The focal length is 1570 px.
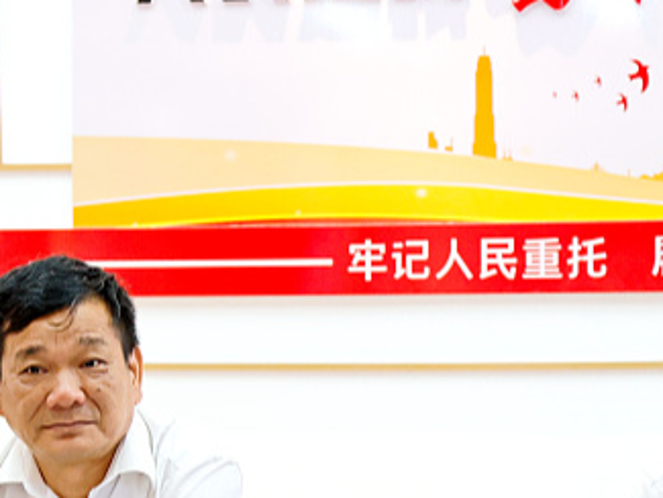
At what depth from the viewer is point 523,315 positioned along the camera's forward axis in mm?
3336

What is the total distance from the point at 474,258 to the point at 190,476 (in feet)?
3.35

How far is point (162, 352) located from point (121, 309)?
0.89m

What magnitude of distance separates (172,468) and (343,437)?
89 centimetres

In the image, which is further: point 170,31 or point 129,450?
point 170,31

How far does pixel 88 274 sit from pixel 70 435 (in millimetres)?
259

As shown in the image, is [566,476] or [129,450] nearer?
[129,450]

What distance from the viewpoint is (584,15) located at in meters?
3.33

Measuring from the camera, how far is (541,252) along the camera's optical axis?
331 centimetres

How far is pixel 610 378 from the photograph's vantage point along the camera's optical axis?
10.9 feet

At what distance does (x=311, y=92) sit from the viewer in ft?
11.1

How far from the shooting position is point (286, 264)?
3.38 metres

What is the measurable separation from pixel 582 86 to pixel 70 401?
141 centimetres

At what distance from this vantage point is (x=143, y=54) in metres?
3.43

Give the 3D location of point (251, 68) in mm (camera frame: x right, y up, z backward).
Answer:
(-173, 391, -3403)

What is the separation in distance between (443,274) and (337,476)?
493mm

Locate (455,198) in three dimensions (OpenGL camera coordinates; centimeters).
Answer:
(26, 11, -333)

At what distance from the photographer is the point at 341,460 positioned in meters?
3.38

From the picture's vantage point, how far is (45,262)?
8.24ft

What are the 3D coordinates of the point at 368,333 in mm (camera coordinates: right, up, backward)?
(79, -182, -3370)

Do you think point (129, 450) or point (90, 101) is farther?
point (90, 101)
